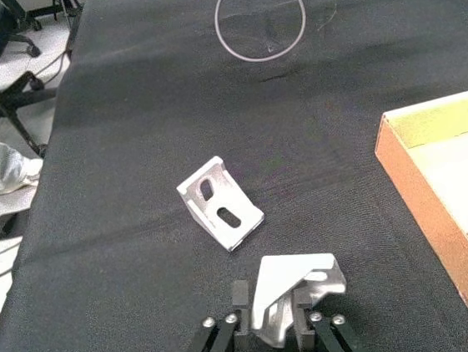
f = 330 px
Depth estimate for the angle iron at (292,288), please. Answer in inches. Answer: 5.9 inches.
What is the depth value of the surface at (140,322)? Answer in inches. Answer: 8.0 inches.
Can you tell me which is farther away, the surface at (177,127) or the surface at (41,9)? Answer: The surface at (41,9).
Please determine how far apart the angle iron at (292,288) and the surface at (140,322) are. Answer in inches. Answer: 4.3 inches.
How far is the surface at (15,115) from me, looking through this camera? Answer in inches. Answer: 58.1 inches.
